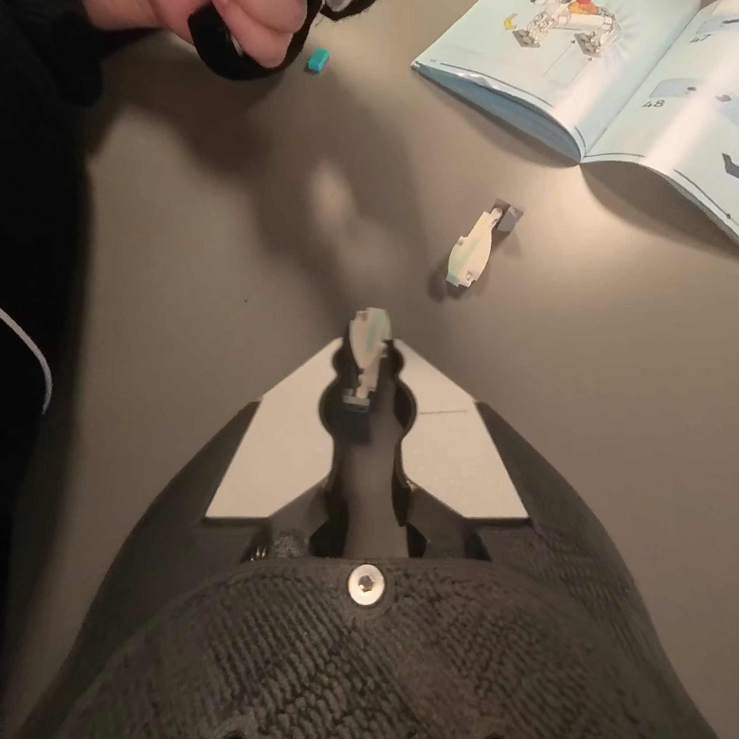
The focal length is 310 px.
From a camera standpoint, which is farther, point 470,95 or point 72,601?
point 470,95

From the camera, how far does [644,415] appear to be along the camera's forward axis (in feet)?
0.490

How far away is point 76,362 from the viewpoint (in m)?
0.152

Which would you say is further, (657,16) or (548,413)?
(657,16)

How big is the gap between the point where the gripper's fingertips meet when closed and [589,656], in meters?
0.126

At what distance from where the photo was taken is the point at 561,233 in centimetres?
17.4

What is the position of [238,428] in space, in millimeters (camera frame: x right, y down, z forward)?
(-36, 16, 86)

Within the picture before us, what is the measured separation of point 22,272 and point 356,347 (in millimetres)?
151

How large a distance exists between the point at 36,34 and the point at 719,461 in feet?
1.290

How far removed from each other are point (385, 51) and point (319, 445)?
10.48 inches

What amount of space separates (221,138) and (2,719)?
0.285m

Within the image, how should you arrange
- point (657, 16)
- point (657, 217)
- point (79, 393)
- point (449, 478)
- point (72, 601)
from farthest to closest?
1. point (657, 16)
2. point (657, 217)
3. point (79, 393)
4. point (72, 601)
5. point (449, 478)

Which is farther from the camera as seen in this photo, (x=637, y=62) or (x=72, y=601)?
(x=637, y=62)

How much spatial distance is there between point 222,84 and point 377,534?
0.279 metres

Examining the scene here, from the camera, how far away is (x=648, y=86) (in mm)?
195

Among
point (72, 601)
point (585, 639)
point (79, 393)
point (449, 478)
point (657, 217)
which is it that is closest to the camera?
point (585, 639)

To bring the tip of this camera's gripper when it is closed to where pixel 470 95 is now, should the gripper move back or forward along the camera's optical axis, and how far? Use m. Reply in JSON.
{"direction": "forward", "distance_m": 0.043}

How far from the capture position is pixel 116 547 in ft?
0.433

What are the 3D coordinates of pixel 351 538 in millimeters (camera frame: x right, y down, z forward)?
(-8, 73, 134)

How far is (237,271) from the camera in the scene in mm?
166

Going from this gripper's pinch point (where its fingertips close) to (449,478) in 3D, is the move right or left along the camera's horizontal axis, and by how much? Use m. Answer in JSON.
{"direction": "right", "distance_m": 0.019}

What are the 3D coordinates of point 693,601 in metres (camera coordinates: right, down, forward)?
(0.135, 0.097, 0.130)

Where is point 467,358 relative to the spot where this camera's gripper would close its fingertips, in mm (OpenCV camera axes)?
(50, 8, 2)

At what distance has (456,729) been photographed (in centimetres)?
3.7

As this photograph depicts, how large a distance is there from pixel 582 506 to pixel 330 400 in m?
0.073

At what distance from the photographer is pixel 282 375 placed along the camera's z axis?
0.152m

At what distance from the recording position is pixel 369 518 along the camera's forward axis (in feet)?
0.448
